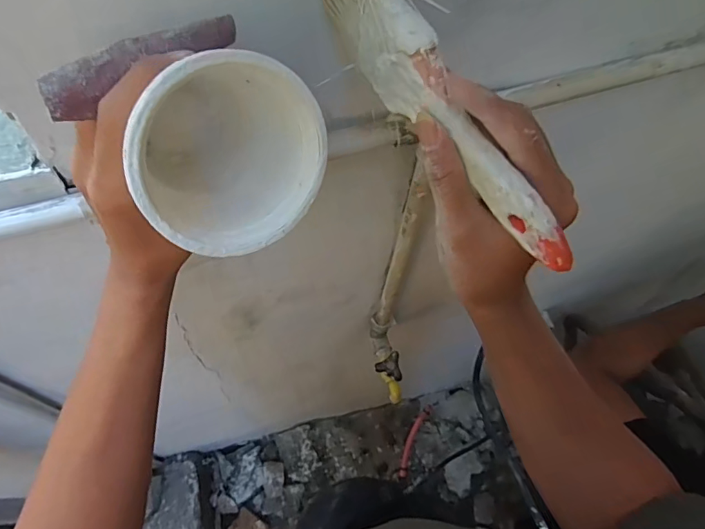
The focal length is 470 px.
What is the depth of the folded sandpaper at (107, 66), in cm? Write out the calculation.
Edges: (45, 105), (235, 23)
Real size: about 10.3 cm
Size in pixels = sqrt((235 - 45)^2 + (105 - 23)^2) = 207 px
Distance = focal length * real size / size in pixels = 470 * 10.3 / 207 = 23.4 cm
